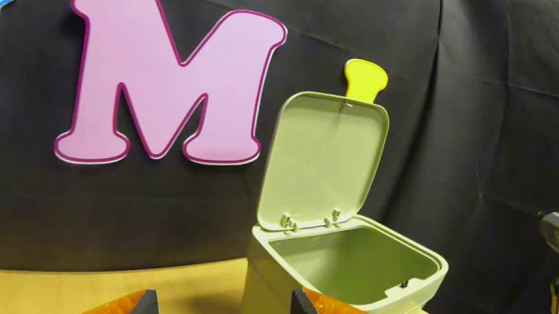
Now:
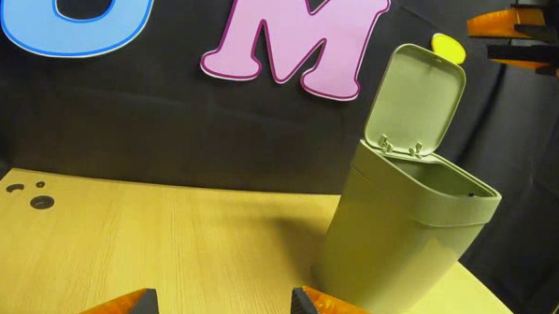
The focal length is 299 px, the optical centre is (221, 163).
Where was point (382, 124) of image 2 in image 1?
[282, 199]
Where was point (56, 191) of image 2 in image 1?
out of view
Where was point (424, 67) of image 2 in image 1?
[330, 118]
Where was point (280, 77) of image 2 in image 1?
[156, 151]
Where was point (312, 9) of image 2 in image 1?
[184, 58]
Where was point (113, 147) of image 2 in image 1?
out of view
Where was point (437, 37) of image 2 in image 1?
[351, 64]
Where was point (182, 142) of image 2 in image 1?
[63, 232]
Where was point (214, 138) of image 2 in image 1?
[96, 225]
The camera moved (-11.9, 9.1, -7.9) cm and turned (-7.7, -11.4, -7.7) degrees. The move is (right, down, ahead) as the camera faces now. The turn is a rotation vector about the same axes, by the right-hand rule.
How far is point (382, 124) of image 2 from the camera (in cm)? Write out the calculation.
Match in image 1: (282, 199)
Lens distortion: too large to triangulate
Depth by eye ≈ 43.8 cm
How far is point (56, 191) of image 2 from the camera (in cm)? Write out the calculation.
Match in image 1: out of view, so can't triangulate
Depth by eye ≈ 60.8 cm
